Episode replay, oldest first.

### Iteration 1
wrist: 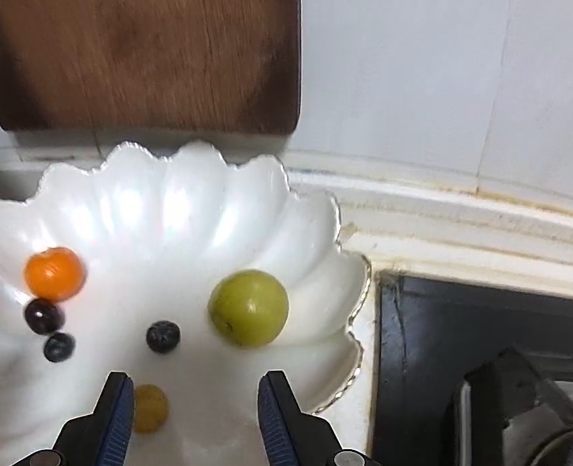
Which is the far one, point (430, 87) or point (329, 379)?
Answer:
point (430, 87)

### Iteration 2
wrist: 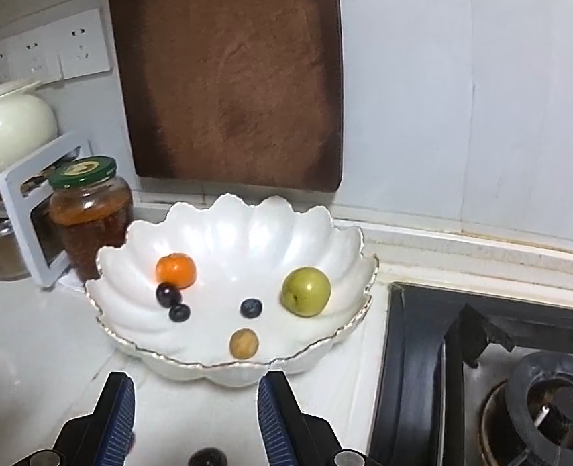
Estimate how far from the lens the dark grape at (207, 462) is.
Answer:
roughly 25.5 cm
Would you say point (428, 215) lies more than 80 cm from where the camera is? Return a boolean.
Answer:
false
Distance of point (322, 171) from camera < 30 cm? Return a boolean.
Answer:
false
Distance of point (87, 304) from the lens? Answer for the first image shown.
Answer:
roughly 27.5 cm

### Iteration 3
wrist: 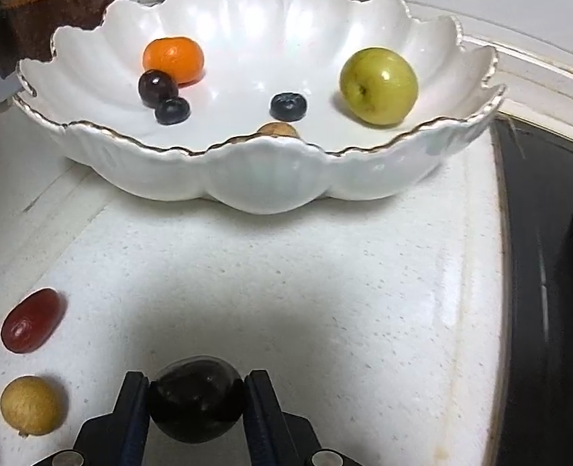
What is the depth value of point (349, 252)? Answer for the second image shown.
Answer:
roughly 44.2 cm

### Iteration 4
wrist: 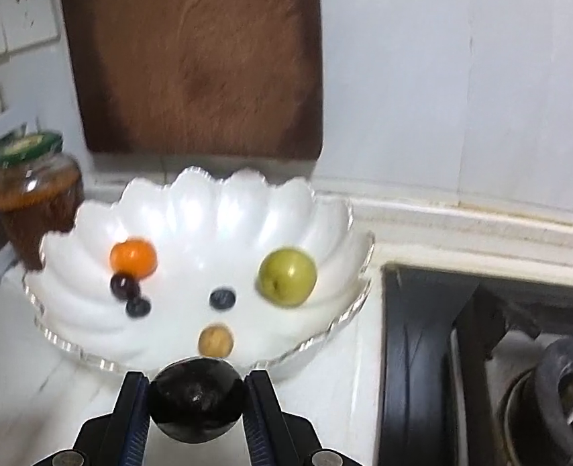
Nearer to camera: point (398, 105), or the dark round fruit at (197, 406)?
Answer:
the dark round fruit at (197, 406)
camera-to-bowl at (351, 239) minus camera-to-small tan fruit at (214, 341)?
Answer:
roughly 6.8 cm

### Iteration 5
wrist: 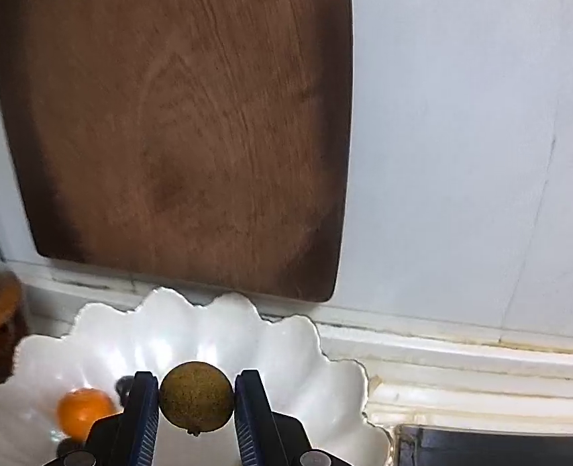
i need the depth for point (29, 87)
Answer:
roughly 25.3 cm

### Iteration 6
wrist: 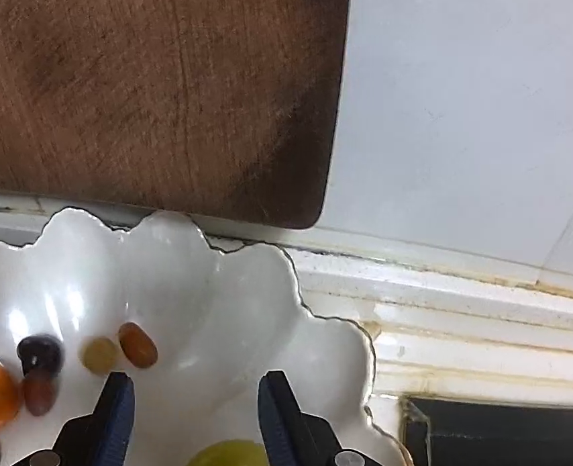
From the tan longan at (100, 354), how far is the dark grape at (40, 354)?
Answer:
roughly 3.6 cm
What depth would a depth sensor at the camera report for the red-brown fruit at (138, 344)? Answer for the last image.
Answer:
roughly 21.9 cm
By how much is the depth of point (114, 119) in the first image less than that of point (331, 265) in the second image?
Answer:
16.6 cm
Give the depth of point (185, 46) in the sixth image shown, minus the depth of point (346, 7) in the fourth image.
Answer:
-21.7 cm
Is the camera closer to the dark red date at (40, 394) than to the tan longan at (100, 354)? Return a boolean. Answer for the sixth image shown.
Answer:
true
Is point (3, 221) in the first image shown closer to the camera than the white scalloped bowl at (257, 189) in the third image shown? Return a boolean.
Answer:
false
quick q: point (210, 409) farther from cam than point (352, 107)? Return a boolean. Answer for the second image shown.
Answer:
false
